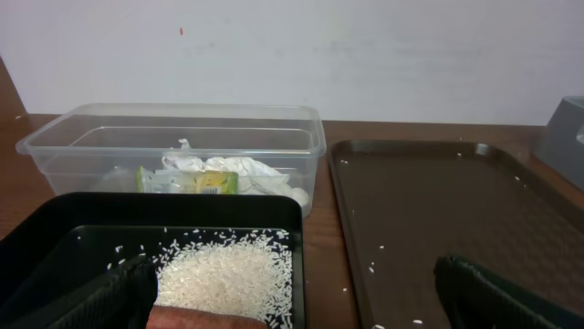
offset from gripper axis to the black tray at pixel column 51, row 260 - left: 244 mm, then down: 144 mm
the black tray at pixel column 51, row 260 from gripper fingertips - 321 mm
